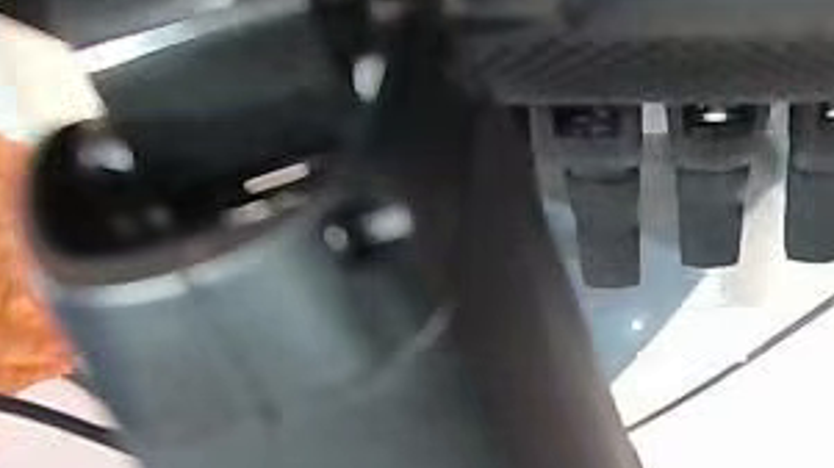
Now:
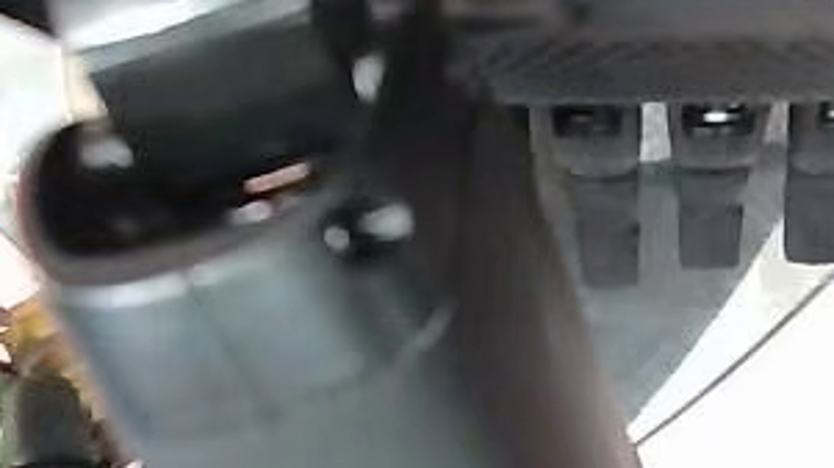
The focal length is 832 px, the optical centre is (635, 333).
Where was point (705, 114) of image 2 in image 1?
on the gripper
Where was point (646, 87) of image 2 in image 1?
on the gripper
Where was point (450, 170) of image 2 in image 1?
on the gripper
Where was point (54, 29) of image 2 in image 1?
on the gripper
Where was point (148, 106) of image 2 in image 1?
on the gripper
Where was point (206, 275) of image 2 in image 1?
on the gripper
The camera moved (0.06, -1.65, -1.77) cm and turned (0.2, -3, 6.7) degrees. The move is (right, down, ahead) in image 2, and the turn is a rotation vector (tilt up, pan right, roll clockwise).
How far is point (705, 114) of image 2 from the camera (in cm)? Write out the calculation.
Match in image 1: it moves with the camera, so can't triangulate
Depth ≈ 13.1 cm
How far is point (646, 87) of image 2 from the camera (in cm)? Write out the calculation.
Match in image 1: it moves with the camera, so can't triangulate
Depth ≈ 8.2 cm
